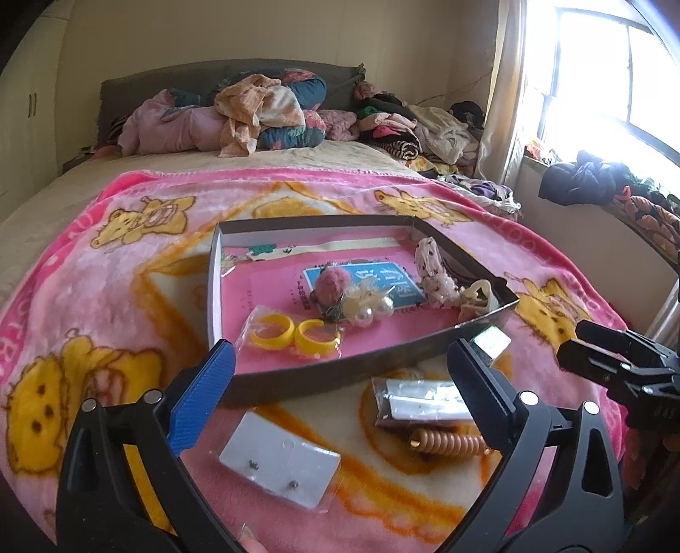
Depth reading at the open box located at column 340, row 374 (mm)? The depth is 169mm.
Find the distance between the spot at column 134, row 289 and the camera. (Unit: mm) The camera is 224mm from the spot at column 134, row 289.
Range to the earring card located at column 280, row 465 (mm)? 118mm or so.
